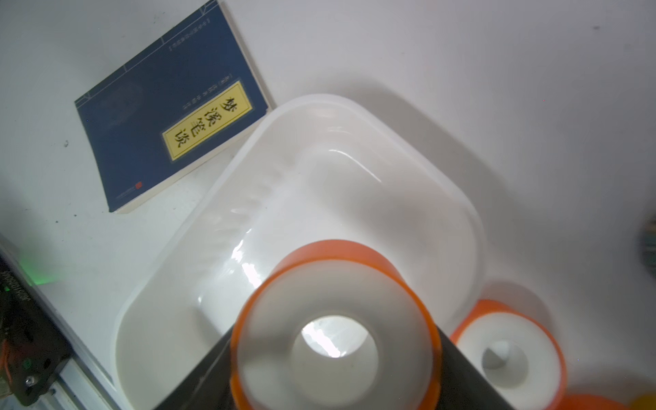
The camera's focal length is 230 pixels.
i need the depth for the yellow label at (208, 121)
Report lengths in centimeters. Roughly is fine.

~22 centimeters

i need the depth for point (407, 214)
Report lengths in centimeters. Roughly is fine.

~19 centimeters

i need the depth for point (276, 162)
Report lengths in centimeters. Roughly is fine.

~19 centimeters

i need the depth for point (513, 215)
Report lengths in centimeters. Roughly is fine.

~18 centimeters

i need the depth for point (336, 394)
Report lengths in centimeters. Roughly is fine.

~8 centimeters

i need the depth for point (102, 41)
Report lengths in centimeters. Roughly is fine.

~26 centimeters

